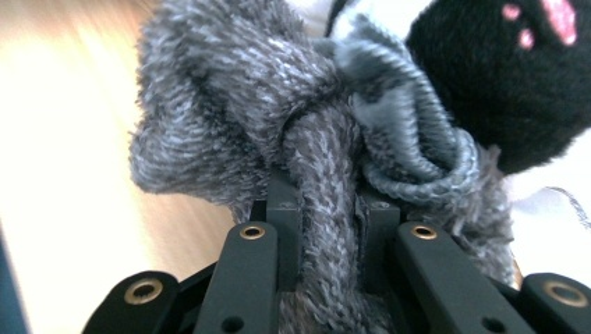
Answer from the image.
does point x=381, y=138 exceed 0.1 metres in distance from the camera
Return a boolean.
false
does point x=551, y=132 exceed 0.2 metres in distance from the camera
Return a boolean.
false
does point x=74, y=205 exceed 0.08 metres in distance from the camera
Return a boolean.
true
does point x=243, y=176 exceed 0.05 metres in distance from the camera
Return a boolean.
true
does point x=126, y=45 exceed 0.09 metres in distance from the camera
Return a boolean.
true
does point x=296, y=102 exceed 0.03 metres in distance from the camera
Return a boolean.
true
